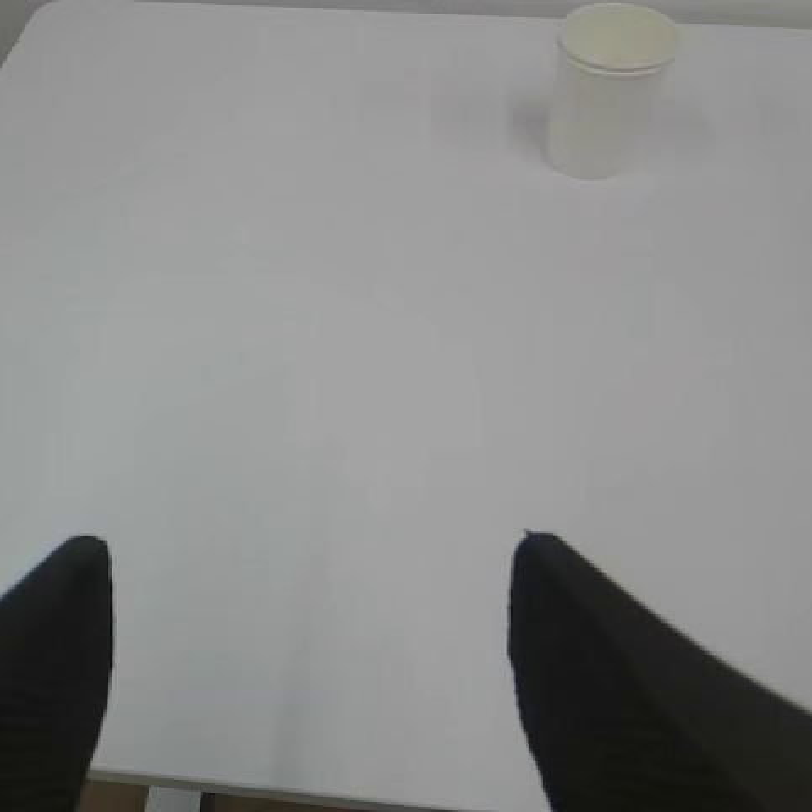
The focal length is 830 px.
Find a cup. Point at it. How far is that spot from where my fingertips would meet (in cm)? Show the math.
Where the fingertips would meet: pixel (311, 598), depth ≈ 12.0 cm
Cup: pixel (613, 88), depth ≈ 48.5 cm
Forward = object depth − fingertip depth = 48.5 − 12.0 = 36.5 cm
Right of the fingertips ≈ 18.1 cm
Down from the fingertips ≈ -19.9 cm
Distance = √(forward² + right² + down²) = √(36.5² + 18.1² + (-19.9)²) = 45.3 cm
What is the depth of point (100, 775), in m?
0.324
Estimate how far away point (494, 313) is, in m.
0.470
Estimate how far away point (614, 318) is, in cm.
46.6
